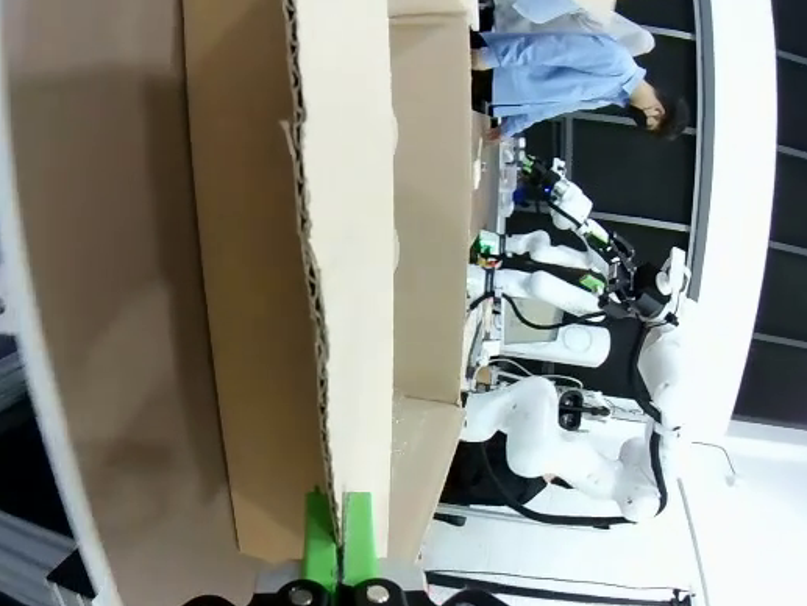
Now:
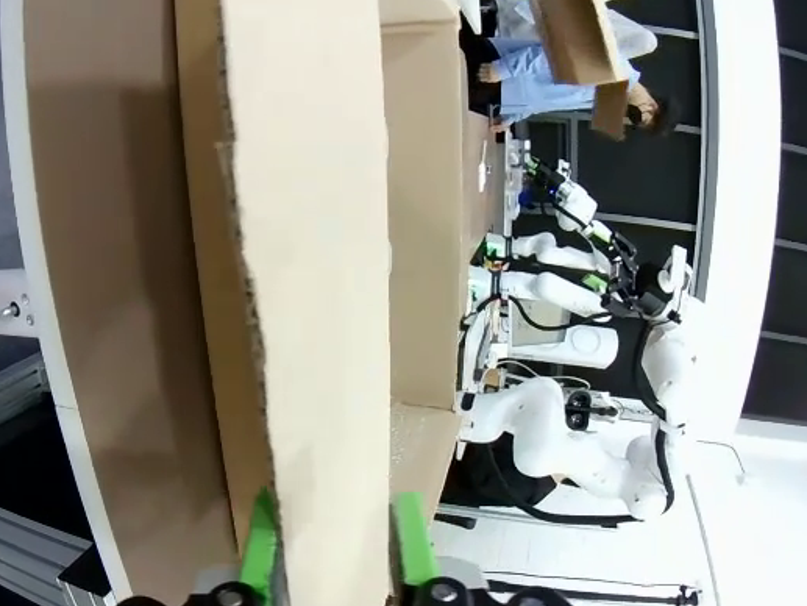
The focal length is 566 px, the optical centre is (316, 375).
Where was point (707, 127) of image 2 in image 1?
[703, 128]
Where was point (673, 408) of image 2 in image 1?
[669, 410]
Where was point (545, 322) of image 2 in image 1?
[538, 320]
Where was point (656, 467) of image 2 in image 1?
[649, 469]
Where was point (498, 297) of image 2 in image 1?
[492, 295]
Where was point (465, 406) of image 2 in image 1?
[462, 403]
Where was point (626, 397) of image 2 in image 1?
[619, 397]
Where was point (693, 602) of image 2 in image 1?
[687, 605]
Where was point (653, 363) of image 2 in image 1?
[649, 365]
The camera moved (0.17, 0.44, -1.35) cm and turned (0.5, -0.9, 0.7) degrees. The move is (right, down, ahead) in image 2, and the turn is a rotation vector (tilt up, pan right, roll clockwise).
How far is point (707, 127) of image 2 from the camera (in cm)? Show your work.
Match in image 1: (703, 128)
Lens distortion: too large to triangulate
Estimated depth ≈ 356.9 cm
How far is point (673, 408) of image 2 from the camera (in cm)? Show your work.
Match in image 1: (669, 410)
Lens distortion: too large to triangulate
Estimated depth ≈ 90.9 cm
